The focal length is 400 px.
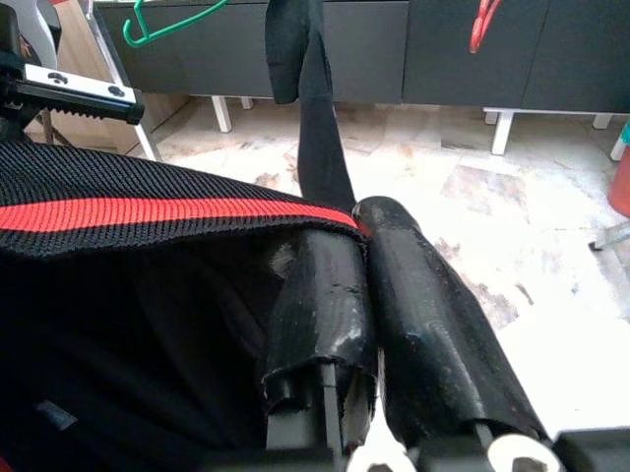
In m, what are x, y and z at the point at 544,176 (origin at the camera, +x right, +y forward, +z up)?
(0.728, 1.264, 0.163)

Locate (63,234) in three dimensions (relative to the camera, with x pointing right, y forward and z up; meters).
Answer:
(-0.046, 0.071, -0.001)

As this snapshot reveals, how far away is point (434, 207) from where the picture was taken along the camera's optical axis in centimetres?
118.9

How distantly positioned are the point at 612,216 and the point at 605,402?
563 millimetres

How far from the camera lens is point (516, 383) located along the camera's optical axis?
67mm

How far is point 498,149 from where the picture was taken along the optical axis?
1.34 metres

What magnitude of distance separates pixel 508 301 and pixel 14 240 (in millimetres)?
1007

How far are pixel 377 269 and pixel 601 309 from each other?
3.478 feet

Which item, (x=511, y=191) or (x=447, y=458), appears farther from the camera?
(x=511, y=191)

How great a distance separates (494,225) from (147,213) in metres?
1.16

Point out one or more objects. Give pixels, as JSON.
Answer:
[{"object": "green hanger", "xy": [176, 29]}]

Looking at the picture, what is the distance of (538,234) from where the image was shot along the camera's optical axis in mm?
1066

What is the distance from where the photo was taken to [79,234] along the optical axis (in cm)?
7.2

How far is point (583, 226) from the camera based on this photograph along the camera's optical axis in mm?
1073

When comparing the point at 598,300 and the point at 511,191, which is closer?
the point at 598,300

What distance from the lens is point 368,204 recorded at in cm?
8.6

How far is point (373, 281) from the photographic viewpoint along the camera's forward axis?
0.07 meters

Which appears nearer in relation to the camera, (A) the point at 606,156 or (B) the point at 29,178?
(B) the point at 29,178
